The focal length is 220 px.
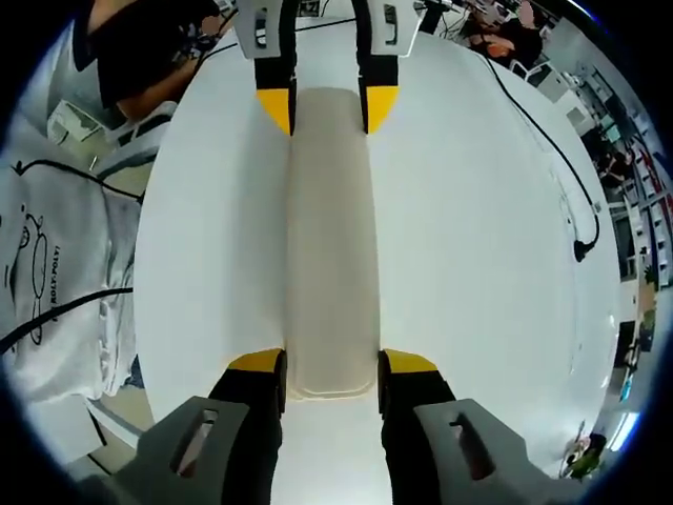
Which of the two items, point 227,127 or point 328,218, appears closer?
point 328,218

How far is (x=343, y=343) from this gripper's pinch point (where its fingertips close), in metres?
0.01

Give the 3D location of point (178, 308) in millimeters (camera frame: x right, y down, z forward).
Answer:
(-127, 47, 144)

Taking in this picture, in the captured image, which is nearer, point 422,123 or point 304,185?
point 304,185

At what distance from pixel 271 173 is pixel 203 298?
116mm

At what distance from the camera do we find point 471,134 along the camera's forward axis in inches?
8.26

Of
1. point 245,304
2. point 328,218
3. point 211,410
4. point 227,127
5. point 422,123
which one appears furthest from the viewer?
point 422,123

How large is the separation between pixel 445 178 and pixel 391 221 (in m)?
0.08

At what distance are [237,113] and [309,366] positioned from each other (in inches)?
9.57

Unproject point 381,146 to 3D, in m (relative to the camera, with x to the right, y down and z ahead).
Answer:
(0.044, -0.099, 0.189)

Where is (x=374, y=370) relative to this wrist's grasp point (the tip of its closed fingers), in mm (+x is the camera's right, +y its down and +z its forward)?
(12, 13, -15)

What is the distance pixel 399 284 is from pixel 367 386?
81 mm

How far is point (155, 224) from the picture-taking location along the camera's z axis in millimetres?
155

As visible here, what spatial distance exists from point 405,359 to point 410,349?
0.246 ft

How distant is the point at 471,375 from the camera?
0.15 metres

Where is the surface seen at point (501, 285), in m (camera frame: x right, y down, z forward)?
(0.163, 0.033, 0.171)

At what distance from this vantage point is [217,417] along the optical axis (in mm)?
47

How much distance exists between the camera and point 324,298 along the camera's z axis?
119mm

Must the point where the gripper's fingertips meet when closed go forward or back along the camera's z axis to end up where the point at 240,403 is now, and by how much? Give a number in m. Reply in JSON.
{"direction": "back", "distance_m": 0.070}

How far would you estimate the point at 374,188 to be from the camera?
0.586ft

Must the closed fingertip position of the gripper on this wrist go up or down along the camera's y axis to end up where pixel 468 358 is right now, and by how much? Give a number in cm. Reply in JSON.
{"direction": "down", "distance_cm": 4.0}

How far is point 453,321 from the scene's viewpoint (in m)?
0.16

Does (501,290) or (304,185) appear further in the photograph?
(501,290)

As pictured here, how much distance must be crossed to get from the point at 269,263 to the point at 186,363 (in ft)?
0.37

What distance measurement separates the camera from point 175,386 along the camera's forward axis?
0.419 feet

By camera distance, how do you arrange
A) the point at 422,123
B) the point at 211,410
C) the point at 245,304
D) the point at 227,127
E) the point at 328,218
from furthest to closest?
the point at 422,123 → the point at 227,127 → the point at 245,304 → the point at 328,218 → the point at 211,410

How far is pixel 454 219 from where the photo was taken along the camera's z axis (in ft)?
0.59
